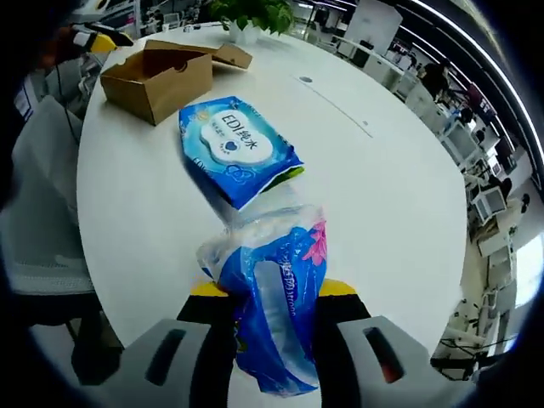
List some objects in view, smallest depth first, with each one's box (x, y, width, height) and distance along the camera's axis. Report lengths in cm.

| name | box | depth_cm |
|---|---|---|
| white desk | [77, 27, 389, 380] | 27.5 |
| white desk | [333, 36, 72, 55] | 187.0 |

